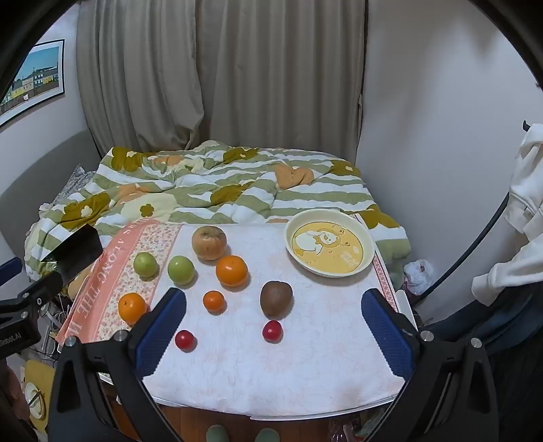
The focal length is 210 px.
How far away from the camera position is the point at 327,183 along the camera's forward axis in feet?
3.349

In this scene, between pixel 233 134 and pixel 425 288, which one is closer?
pixel 425 288

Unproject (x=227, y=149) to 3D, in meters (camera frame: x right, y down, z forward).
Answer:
(-0.296, -0.557, 1.301)

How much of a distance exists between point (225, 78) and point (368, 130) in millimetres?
1015

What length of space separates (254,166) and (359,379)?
1.112 m

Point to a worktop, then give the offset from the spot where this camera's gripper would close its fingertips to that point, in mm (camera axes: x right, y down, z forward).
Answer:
(305,384), offset (49, 189, 117)

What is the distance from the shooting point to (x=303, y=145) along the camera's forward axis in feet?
4.928

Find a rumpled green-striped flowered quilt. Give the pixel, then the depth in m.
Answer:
[221,184], 1.006 m

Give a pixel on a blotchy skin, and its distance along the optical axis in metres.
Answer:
[209, 242], 0.384 metres

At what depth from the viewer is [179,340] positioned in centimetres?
27.2

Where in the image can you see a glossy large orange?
(231, 270)

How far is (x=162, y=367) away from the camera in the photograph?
24.8 centimetres

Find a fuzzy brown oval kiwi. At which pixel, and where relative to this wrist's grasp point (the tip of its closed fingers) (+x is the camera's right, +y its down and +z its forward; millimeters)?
[276, 298], offset (5, 70, 194)

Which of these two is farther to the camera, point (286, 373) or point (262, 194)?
point (262, 194)

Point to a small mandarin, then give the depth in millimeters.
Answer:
(214, 301), 322 millimeters

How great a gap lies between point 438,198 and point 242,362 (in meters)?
0.885

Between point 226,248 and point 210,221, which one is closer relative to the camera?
point 226,248

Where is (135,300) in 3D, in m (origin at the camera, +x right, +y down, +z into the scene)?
(-0.240, 0.119, 0.295)

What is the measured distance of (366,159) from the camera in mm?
1253

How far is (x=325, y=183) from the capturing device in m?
1.022

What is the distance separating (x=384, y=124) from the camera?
0.964 metres

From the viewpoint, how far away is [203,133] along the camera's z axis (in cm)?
136.6

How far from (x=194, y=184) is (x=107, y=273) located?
2.265ft
